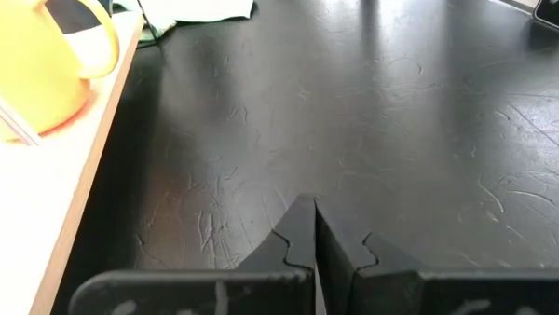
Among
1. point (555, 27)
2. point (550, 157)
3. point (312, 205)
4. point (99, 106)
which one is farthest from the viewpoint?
point (555, 27)

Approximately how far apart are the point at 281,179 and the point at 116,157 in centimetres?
14.3

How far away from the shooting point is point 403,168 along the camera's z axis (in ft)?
0.655

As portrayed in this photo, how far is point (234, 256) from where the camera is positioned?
0.569 feet

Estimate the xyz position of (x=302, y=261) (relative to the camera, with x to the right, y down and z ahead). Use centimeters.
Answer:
(0.5, 2.1, 6.0)

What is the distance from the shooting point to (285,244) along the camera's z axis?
6.8 centimetres

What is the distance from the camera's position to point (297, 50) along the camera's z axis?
337 mm

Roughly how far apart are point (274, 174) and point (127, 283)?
17.8cm

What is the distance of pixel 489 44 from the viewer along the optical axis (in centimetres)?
28.9

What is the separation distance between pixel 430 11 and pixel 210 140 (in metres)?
0.309

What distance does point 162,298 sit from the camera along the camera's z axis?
36 millimetres

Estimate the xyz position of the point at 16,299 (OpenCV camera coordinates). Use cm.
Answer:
(-10.8, 5.9, 12.6)

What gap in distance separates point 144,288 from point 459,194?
191 mm

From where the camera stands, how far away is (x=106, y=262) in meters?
0.183

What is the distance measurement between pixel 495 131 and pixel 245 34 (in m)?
0.299

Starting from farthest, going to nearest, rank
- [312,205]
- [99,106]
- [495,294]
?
[99,106] > [312,205] > [495,294]

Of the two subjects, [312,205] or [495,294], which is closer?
[495,294]

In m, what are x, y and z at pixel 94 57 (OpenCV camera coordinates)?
(-0.175, -0.095, 0.286)

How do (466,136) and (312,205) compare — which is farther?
(466,136)

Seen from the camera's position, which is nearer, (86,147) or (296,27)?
(86,147)

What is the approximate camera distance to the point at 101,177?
0.776ft

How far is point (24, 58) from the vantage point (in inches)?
7.09
